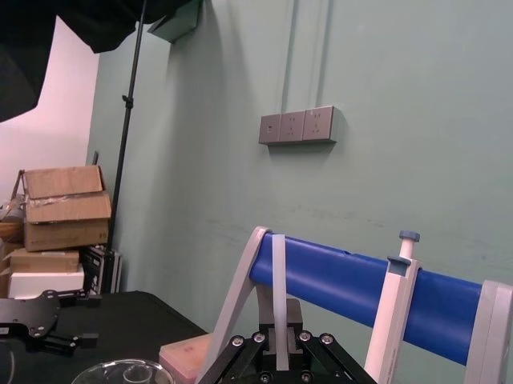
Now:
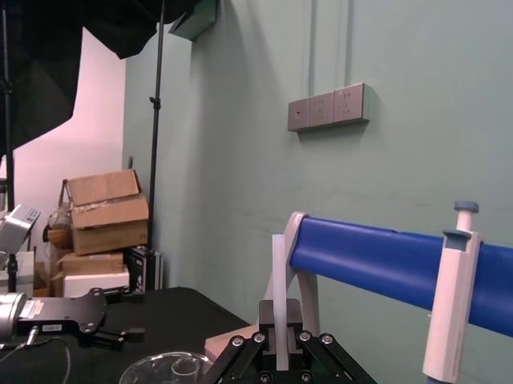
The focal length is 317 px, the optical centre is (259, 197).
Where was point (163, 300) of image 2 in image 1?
[119, 304]
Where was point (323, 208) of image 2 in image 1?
[287, 221]
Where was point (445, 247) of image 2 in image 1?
[388, 271]
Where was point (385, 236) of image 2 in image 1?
[339, 256]
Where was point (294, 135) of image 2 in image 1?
[264, 148]
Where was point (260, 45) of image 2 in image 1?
[238, 56]
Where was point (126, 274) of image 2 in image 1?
[80, 273]
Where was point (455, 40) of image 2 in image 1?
[416, 77]
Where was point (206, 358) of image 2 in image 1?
[160, 366]
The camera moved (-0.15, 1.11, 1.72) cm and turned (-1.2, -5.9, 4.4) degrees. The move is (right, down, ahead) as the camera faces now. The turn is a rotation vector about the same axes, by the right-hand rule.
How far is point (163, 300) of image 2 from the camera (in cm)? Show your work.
In image 1: (119, 304)
Lens distortion: small
Without the rotation = (119, 304) rotated by (1.2, 5.9, -4.4) degrees = (165, 302)
Disparity in x = 165 − 163 = 2 px, too small to triangulate
Depth by eye ≈ 79.5 cm
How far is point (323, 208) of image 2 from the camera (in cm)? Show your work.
In image 1: (287, 221)
Lens distortion: small
Without the rotation = (287, 221) rotated by (1.2, 5.9, -4.4) degrees = (322, 211)
Disparity in y = 211 − 208 = 3 px, too small to triangulate
Depth by eye ≈ 89.0 cm
